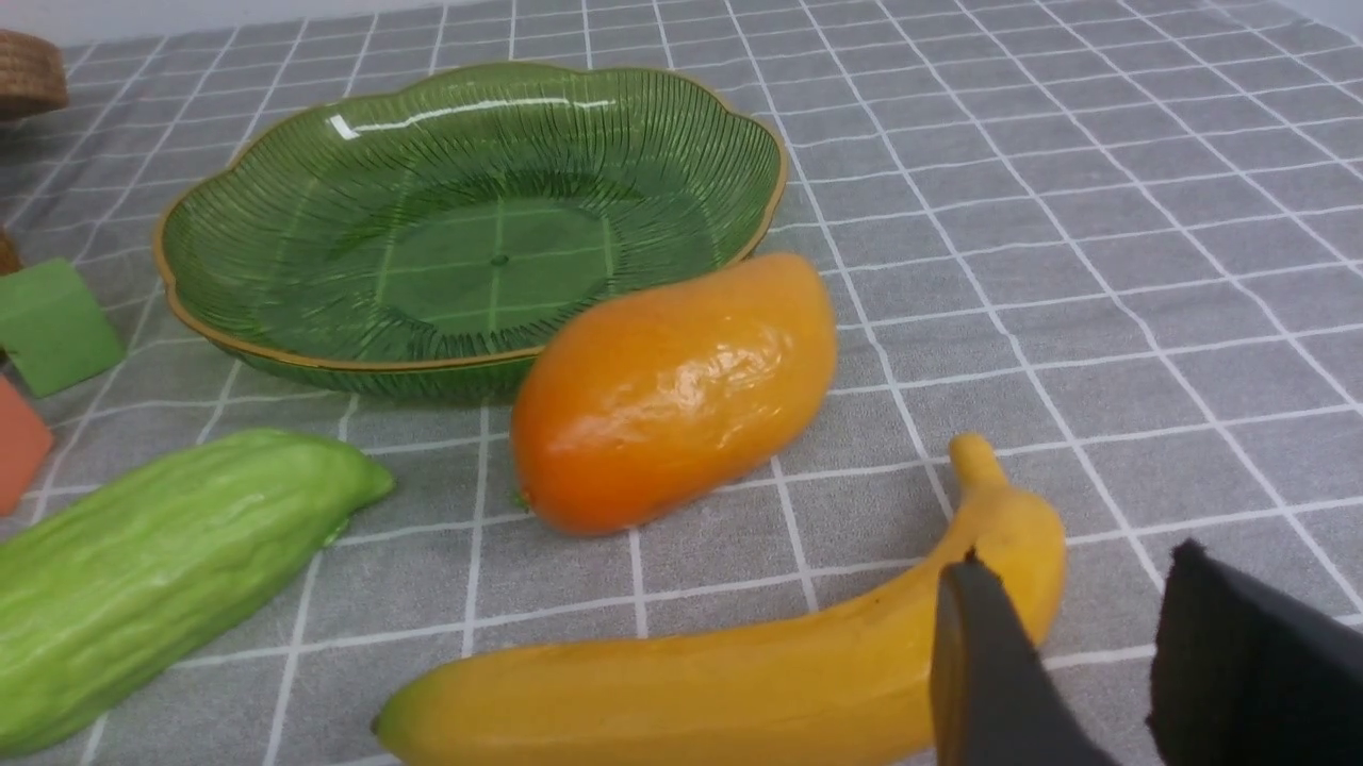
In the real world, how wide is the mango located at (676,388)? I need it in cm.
about 6.5cm
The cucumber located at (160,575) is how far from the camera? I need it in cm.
about 24.5cm
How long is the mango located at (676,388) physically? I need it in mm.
about 106mm
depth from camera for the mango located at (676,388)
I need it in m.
about 0.268m
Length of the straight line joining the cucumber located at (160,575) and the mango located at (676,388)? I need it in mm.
about 140mm
